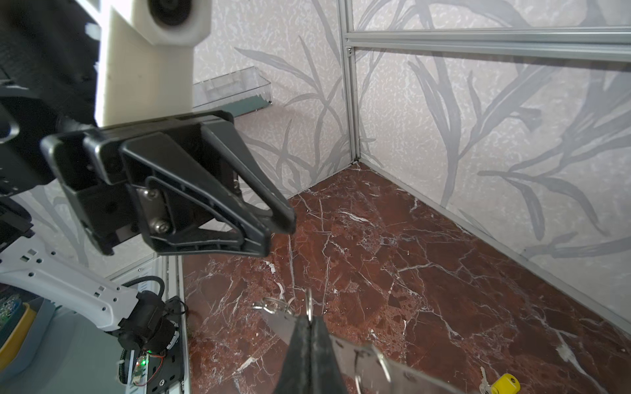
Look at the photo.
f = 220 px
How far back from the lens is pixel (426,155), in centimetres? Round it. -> Approx. 64 cm
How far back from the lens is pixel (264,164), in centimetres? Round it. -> Approx. 79 cm
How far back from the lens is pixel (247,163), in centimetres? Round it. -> Approx. 13 cm
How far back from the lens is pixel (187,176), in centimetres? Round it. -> Approx. 11 cm
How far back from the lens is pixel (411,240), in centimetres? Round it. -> Approx. 58 cm
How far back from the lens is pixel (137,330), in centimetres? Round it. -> Approx. 42 cm
